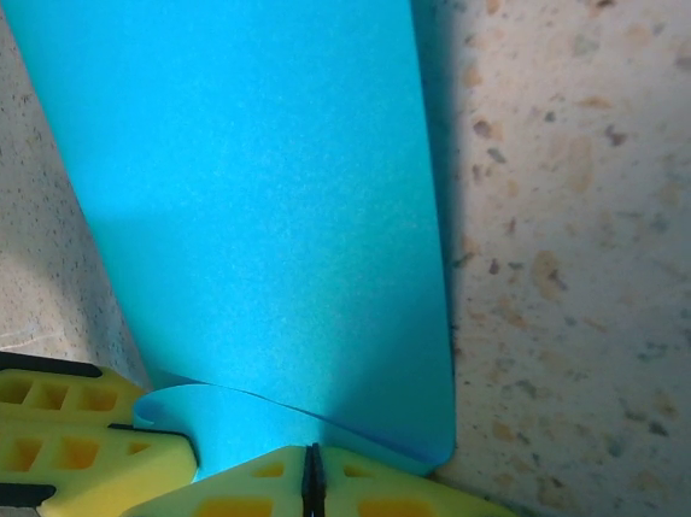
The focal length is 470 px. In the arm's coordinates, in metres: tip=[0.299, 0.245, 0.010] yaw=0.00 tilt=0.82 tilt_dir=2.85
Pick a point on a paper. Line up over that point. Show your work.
Paper: at (246, 217)
Where the gripper would land: (328, 460)
Offset right in the picture ~ -0.017 m
Offset up in the picture ~ 0.049 m
Picture right, in the arm's axes = (cos(yaw), sin(yaw)) = (cos(0.00), sin(0.00)) = (1.000, 0.000)
Picture up, in the arm's axes = (-sin(yaw), cos(yaw)) = (0.000, 1.000)
Move = offset right * picture right + offset up * picture up = -0.017 * (1.000, 0.000) + 0.049 * (0.000, 1.000) = (-0.017, 0.049) m
Goal = tip + move = (0.299, 0.245) + (-0.017, 0.049) = (0.282, 0.294) m
Length of the move = sqrt((-0.017)**2 + 0.049**2) = 0.052 m
Lined up to begin with (within 0.02 m)? 0.052 >= 0.02, so no
